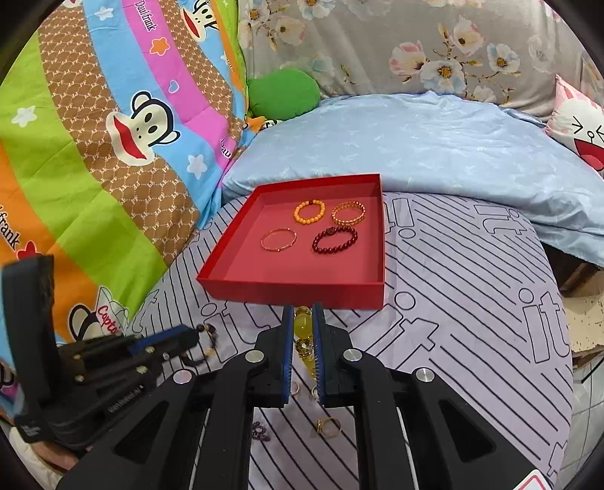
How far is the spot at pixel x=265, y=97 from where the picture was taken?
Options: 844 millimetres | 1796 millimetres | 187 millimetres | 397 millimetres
844 millimetres

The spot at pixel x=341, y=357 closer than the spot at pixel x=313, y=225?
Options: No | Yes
Yes

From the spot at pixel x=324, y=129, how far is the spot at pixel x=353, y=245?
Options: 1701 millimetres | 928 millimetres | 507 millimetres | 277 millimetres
507 millimetres

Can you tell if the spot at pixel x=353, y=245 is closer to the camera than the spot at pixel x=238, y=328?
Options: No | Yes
No

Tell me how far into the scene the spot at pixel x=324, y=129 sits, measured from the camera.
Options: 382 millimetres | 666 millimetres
666 millimetres

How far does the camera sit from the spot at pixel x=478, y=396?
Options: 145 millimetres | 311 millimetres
145 millimetres

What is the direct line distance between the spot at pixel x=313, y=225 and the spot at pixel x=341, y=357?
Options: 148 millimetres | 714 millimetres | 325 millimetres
325 millimetres

